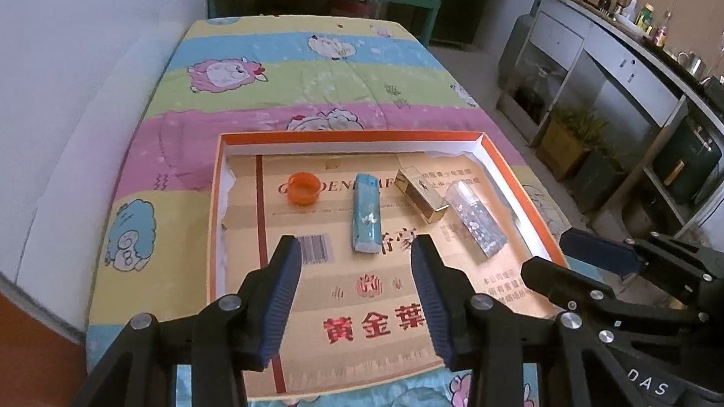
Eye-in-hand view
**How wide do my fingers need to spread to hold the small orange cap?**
approx. 30 millimeters

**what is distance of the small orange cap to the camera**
approx. 280 millimeters

